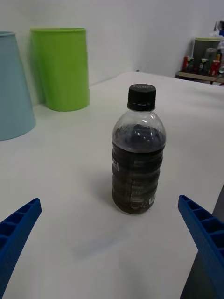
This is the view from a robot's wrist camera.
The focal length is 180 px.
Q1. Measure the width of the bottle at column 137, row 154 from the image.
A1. I'd say 6.4 cm.

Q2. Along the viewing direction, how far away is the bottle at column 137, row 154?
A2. It's about 21.3 cm away.

